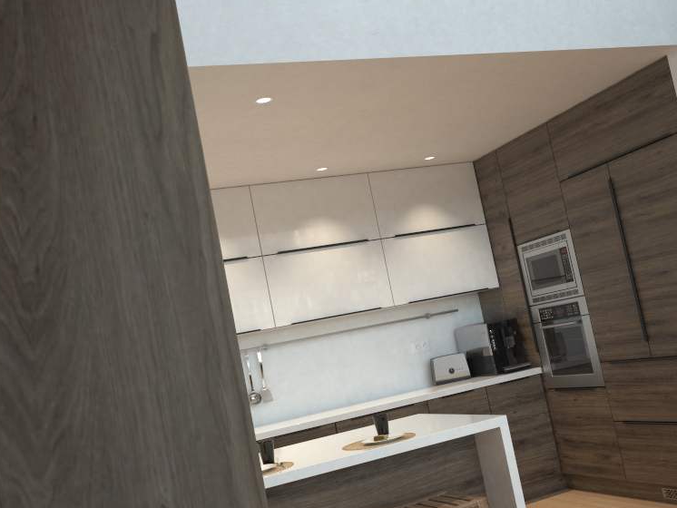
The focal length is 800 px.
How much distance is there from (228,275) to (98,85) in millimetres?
4585

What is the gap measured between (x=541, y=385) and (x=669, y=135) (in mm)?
2032

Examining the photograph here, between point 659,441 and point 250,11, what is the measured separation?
10.7 feet

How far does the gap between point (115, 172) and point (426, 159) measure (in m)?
5.07

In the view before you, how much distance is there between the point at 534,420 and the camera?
213 inches

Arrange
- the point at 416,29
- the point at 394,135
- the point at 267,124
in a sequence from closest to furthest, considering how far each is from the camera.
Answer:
1. the point at 416,29
2. the point at 267,124
3. the point at 394,135

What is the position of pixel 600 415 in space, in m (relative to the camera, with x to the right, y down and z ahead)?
(1.64, 1.01, 4.99)

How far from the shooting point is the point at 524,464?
210 inches

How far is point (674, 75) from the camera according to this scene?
411 cm

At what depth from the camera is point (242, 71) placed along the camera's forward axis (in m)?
3.21

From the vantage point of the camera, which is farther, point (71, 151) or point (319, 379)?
point (319, 379)

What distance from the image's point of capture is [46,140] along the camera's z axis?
0.55 meters

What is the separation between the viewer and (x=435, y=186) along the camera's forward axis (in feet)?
19.0

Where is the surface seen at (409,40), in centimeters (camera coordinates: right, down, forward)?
(30, -91, 344)

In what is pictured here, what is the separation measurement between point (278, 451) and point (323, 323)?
206 cm

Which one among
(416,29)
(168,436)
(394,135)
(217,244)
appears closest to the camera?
(168,436)

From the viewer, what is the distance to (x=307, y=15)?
3281 millimetres

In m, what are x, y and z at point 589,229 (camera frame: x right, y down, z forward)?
(1.52, -0.15, 4.86)

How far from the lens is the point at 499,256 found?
5.78 meters

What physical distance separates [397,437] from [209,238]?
8.92ft

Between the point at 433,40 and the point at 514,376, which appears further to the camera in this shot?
the point at 514,376

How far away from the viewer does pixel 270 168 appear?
493 cm

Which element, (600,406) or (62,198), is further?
(600,406)
